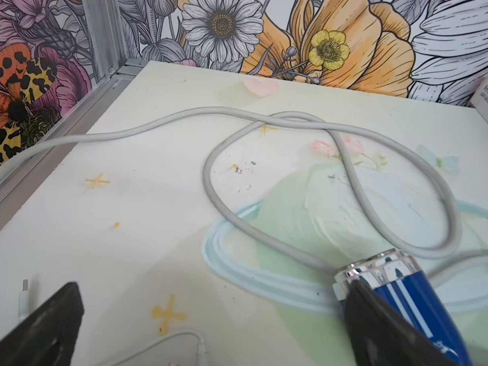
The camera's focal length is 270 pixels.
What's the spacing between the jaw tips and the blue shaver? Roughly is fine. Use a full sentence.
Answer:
The separation between the fingertips and the blue shaver measures 125 millimeters.
